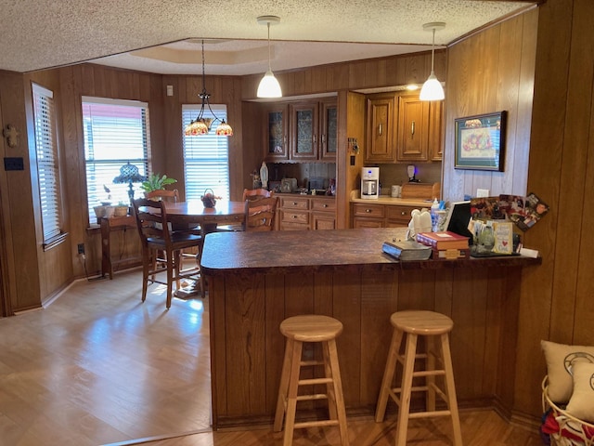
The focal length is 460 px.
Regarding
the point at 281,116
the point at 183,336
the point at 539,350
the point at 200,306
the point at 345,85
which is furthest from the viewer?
the point at 281,116

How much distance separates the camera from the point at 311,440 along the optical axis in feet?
7.50

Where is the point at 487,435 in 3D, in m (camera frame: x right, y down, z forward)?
(0.95, 1.06, 2.31)

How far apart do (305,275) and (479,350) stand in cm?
106

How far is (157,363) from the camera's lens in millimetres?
3086

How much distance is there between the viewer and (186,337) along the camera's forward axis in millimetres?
3510

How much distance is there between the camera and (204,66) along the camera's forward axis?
5336 millimetres

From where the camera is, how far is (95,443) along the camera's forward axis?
2.24 m

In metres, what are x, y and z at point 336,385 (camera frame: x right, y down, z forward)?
(0.18, 0.74, 2.10)

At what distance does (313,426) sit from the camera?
2225 mm

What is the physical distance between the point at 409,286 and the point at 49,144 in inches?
153

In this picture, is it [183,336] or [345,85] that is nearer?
[183,336]

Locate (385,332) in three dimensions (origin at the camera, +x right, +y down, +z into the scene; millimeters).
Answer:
(471, 580, 2449)

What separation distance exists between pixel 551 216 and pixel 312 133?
12.7 ft

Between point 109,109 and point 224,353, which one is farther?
point 109,109

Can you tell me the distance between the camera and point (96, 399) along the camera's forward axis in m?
2.65

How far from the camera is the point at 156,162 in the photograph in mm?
5758

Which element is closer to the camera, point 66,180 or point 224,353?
point 224,353

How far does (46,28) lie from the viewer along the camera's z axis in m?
2.71

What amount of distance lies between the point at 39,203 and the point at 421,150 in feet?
12.8

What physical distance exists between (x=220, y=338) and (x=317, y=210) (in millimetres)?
3524

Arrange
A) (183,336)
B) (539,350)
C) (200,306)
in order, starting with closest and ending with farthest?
(539,350) → (183,336) → (200,306)

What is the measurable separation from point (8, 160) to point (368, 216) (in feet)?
11.7
